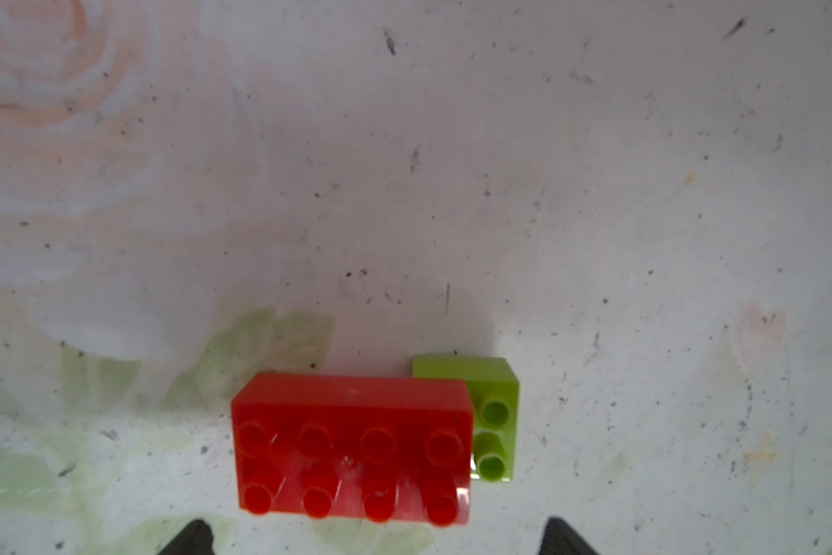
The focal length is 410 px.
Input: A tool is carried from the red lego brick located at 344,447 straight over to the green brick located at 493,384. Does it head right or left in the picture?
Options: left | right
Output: right
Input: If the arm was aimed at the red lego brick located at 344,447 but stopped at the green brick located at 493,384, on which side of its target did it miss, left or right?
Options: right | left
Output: right
